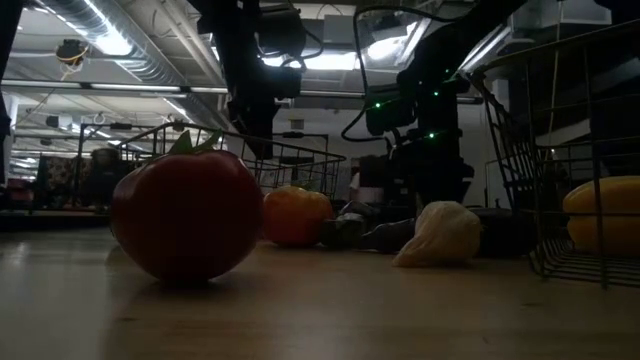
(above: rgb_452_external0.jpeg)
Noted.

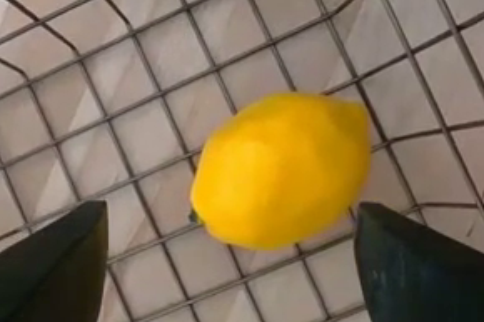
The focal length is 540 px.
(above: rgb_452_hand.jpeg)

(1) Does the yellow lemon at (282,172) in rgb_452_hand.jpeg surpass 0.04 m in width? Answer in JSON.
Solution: {"estimate": true}
